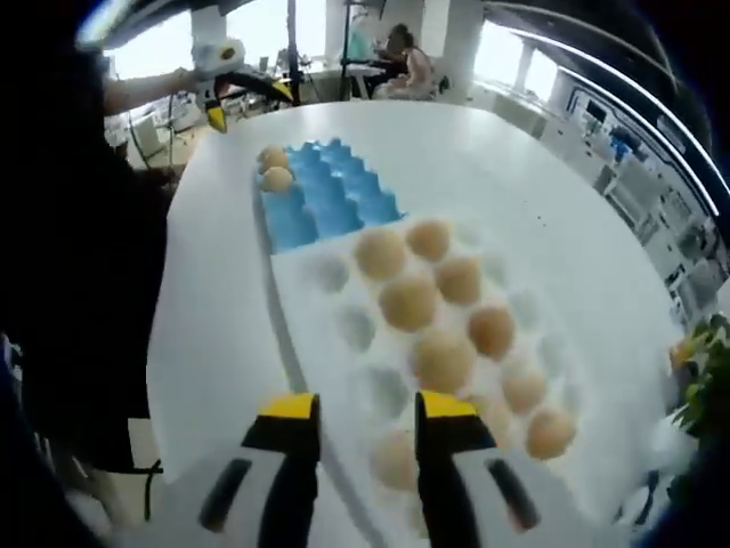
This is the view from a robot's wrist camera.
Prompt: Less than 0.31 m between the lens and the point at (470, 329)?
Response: Yep

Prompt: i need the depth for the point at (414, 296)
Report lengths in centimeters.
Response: 17.2 cm

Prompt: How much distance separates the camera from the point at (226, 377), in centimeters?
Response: 16.9 cm

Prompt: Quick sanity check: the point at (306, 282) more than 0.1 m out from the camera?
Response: Yep

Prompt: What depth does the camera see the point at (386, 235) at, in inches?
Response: 8.3 in

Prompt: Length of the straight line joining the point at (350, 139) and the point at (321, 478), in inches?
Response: 20.7 in

